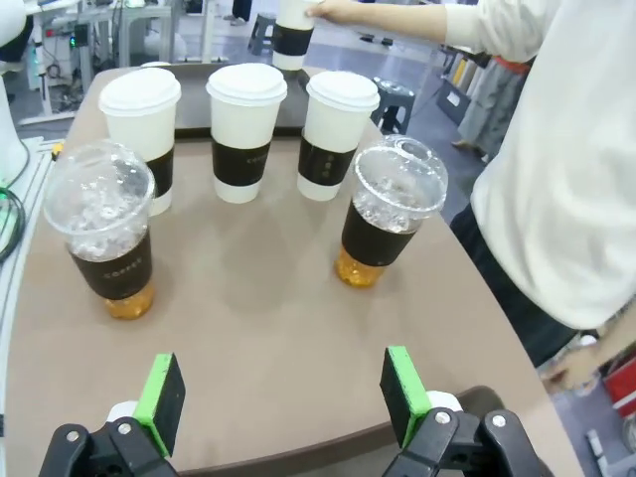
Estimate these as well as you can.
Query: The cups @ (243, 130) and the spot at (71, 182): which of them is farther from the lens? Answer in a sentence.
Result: Measured from the camera, the farther of the cups @ (243, 130) and the spot at (71, 182) is the cups @ (243, 130).
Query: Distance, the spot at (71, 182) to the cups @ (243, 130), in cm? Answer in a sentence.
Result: From the spot at (71, 182) to the cups @ (243, 130) it is 21.0 centimetres.
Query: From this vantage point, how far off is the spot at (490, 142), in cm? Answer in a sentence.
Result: The distance between the lens and the spot at (490, 142) is 269.0 centimetres.
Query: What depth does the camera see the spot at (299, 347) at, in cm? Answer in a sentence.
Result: Measured from the camera, the spot at (299, 347) is 35.0 centimetres away.
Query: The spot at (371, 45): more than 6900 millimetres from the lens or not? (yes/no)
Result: no
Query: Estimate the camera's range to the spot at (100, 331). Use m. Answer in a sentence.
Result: The spot at (100, 331) lies at roughly 0.307 metres from the camera.
